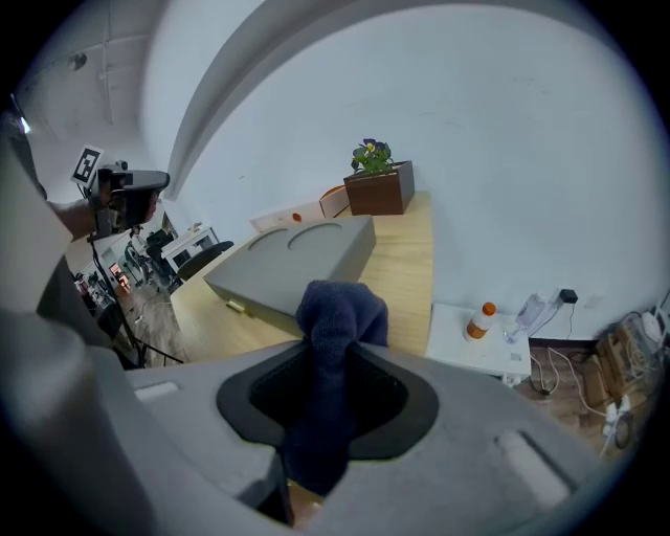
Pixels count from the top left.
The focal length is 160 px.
The spot at (364, 317) — depth in centimetres?
10.7cm

Estimate depth: the dark blue cloth at pixel (338, 309). Answer in centimetres.
10.0cm

How much more distant than the spot at (460, 216) is the spot at (259, 224) in centimetres?
11.4cm

